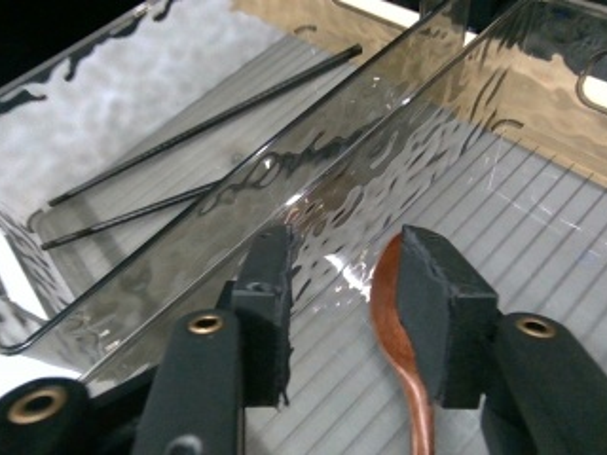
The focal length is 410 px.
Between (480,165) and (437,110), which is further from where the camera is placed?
(480,165)

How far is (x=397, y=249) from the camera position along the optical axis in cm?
19.0

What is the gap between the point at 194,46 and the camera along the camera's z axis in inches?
11.28

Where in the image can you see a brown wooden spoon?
(391,313)

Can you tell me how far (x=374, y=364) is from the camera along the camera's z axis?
18.3 cm

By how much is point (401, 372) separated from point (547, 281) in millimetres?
81

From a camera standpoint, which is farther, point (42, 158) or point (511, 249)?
point (42, 158)

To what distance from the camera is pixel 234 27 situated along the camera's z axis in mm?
298

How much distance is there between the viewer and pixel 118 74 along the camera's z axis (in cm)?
26.4

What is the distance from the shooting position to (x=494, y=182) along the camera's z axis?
22.0cm

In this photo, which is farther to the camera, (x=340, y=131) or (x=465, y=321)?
(x=340, y=131)

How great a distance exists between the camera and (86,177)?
0.938 feet

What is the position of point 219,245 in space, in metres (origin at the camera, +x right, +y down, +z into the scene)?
(-0.035, 0.008, 0.173)

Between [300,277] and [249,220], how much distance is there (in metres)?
0.038

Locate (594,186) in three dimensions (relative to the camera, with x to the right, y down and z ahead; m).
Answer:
(0.148, -0.021, 0.207)

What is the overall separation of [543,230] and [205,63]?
0.245 m

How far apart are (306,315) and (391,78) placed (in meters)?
0.120

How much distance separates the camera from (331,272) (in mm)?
209
